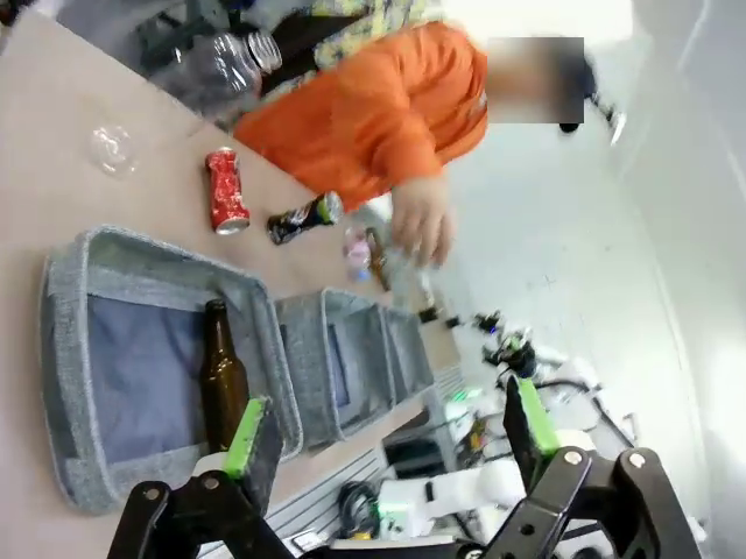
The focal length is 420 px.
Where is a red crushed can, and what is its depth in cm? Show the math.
Pixel: (226, 190)
Edges: (207, 194), (242, 187)
Apparent size = sqrt((242 - 207)^2 + (194 - 187)^2) = 36 px
Physical size: about 5.2 cm
Distance = focal length * physical size / apparent size = 420 * 5.2 / 36 = 60.7 cm
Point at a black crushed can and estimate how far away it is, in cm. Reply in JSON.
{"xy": [302, 219], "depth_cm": 70.6}
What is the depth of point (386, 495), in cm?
101.2
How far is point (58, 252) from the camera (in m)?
0.287
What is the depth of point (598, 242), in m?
3.095
